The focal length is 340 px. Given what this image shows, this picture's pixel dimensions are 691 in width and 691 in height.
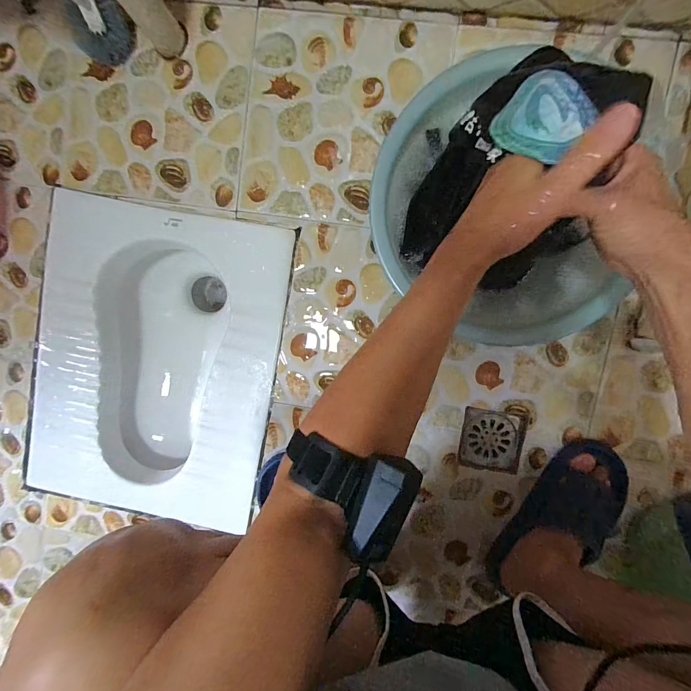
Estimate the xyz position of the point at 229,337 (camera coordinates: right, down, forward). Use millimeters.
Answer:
(-193, -14, 572)

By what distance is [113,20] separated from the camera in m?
0.503

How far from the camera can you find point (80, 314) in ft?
2.127

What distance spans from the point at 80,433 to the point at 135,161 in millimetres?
472

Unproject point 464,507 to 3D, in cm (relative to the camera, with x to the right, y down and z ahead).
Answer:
(19.5, 26.5, 56.1)

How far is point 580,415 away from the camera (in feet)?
1.756

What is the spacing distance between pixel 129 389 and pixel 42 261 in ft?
0.865

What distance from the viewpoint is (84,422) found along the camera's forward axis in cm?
60.3

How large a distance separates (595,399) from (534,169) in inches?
17.07

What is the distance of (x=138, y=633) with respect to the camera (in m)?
0.208

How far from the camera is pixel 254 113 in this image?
0.531m

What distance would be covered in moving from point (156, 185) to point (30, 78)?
0.852 feet

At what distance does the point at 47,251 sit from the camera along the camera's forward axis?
583mm

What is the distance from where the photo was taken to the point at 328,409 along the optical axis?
0.261m

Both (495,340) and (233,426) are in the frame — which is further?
(233,426)

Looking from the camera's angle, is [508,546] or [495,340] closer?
[495,340]

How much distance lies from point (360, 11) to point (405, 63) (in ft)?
0.334

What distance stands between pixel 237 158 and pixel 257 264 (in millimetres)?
168

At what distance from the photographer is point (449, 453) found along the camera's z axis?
558mm

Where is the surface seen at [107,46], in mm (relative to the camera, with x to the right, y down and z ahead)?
(-363, -455, 520)
